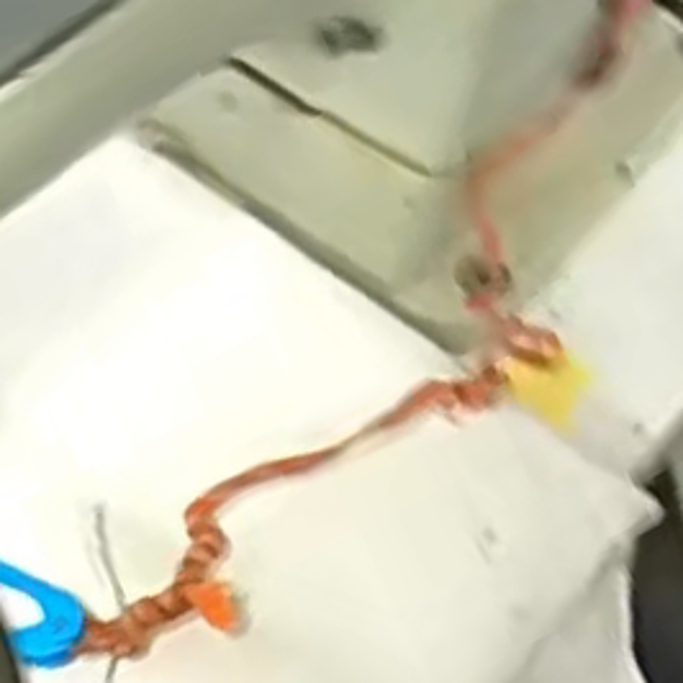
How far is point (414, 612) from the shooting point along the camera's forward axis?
0.390 m

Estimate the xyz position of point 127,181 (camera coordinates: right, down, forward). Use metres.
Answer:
(-0.058, -0.044, 0.447)

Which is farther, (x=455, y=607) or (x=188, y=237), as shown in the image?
(x=188, y=237)

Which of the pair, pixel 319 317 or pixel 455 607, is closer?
pixel 455 607

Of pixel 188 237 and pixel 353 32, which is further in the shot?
pixel 188 237

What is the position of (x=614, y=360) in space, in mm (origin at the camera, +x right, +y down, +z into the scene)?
(76, 5, 476)

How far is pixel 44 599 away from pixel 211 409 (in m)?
0.073

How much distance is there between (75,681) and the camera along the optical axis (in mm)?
370

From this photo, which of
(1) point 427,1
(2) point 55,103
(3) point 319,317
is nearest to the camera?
(2) point 55,103

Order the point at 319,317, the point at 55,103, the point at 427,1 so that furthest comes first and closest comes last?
the point at 319,317, the point at 427,1, the point at 55,103

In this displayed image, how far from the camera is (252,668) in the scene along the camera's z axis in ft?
1.242

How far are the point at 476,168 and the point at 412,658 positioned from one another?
5.22 inches

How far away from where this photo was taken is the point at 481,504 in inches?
16.04

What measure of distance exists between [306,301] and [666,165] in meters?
0.133

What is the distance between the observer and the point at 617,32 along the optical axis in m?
0.477

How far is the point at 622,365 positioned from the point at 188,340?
126 mm

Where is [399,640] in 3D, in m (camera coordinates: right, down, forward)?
(0.013, 0.069, 0.387)

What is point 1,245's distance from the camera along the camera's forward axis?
1.389 ft

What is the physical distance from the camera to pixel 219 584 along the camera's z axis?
380 mm

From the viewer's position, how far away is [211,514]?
392 mm

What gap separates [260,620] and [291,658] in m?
0.011

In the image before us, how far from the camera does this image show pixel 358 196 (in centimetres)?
46.4

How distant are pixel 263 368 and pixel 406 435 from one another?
1.70 inches
